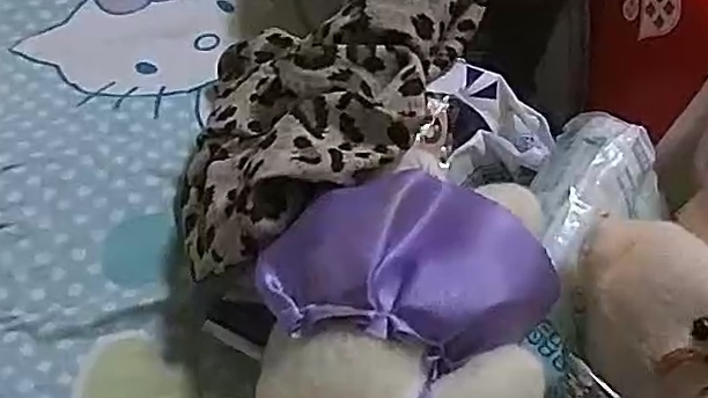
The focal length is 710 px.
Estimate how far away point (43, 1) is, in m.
0.22
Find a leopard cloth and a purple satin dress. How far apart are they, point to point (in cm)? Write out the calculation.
Leopard cloth: pixel (325, 107), depth ≈ 15.4 cm
Purple satin dress: pixel (415, 258), depth ≈ 12.9 cm
Gap in the image plane ≈ 3.7 cm
Depth gap = 15.4 - 12.9 = 2.5 cm
Distance = √(gap in the image plane² + depth gap²) = √(3.7² + 2.5²) = 4.5 cm
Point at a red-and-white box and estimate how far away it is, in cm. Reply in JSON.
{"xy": [698, 8], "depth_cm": 15.6}
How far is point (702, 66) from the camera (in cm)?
15.8
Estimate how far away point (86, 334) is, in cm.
16.2
